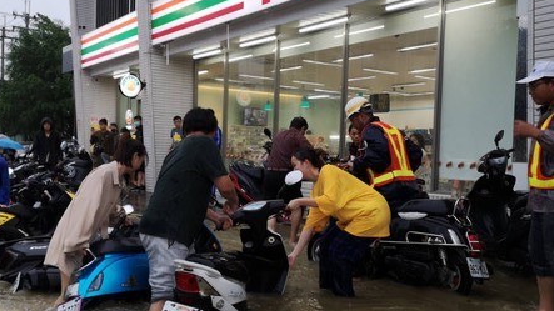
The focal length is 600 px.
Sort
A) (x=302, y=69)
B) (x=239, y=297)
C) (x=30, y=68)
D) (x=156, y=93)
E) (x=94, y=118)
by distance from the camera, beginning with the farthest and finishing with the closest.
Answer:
1. (x=30, y=68)
2. (x=94, y=118)
3. (x=156, y=93)
4. (x=302, y=69)
5. (x=239, y=297)

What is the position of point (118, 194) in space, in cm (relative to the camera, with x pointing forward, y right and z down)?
(460, -125, 30)

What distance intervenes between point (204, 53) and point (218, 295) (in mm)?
11347

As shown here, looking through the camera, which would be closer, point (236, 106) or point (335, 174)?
point (335, 174)

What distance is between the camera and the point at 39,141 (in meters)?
10.0

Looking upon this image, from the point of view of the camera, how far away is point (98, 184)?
4430mm

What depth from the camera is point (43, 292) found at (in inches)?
200

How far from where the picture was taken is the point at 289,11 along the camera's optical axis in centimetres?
1101

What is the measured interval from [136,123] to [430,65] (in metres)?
9.77

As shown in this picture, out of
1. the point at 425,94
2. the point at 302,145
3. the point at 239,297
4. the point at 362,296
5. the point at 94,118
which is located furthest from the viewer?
the point at 94,118

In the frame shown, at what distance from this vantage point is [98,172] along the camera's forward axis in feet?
14.6

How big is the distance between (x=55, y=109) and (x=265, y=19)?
698 inches

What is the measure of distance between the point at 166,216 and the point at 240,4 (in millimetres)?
8299

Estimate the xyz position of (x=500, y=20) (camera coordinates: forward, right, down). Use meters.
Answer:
(8.69, 3.16, -1.91)

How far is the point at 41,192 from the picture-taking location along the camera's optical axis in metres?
6.92

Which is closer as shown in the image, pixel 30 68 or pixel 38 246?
pixel 38 246

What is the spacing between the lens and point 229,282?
13.3 feet

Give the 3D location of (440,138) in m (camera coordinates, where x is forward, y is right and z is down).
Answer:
(9.34, 2.52, -0.27)

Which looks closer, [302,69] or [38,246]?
[38,246]

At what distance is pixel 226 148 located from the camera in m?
14.8

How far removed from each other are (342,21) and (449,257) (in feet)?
21.4

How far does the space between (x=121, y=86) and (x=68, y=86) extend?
1382 cm

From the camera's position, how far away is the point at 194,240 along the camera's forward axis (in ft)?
15.0
